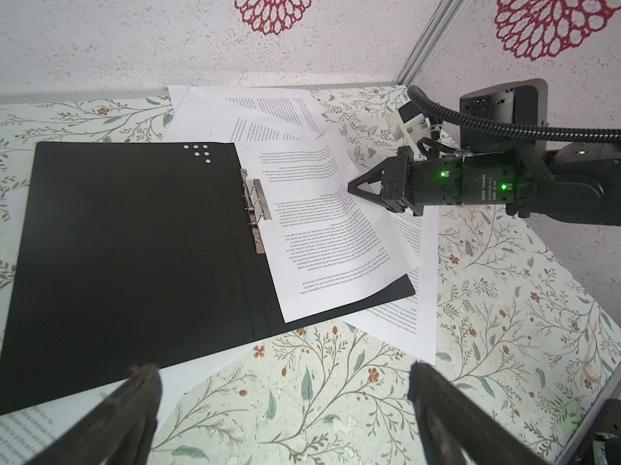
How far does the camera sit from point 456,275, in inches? Roughly 18.3 inches.
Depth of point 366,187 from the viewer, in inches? Point 366,187 sits about 16.2 inches away.
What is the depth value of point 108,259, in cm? Close to 28.8 centimeters.
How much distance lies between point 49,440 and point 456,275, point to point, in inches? Roughly 21.5 inches.
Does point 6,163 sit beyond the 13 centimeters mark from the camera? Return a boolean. True
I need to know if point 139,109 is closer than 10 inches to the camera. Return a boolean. False
